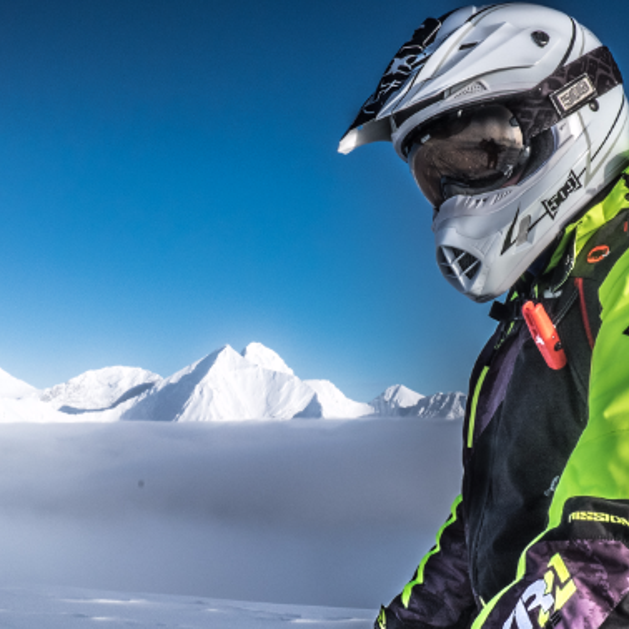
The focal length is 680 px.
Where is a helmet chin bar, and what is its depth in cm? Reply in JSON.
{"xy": [529, 207], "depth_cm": 77.9}
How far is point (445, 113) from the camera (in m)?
0.822
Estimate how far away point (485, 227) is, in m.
0.789
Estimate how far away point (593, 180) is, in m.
0.789
